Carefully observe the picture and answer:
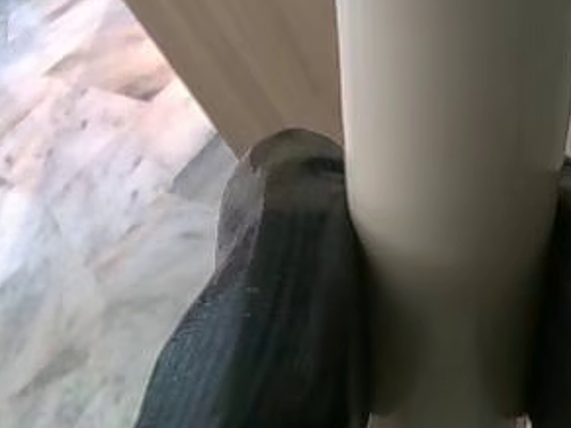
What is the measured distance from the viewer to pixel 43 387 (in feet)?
4.072

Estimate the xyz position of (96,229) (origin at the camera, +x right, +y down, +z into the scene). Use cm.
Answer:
(-33.3, 2.3, 147.9)

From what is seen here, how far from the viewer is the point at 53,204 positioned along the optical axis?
1612mm

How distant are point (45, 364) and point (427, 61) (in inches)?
50.87

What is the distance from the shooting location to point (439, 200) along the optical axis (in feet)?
0.226

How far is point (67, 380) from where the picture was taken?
1.235m

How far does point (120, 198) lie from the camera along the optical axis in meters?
1.520

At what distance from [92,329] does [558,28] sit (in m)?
1.282

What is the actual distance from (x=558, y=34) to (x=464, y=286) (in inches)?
0.98

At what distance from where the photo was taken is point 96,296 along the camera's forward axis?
1345mm

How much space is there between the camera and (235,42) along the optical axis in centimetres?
117.2

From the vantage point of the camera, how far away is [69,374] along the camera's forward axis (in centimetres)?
124.0

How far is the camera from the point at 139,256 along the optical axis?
4.480ft

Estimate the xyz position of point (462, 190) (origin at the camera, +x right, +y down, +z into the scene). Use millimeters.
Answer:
(15, -2, 68)

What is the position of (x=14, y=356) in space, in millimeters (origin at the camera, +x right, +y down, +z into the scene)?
(-418, 217, 1329)

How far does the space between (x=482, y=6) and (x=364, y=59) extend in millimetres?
11
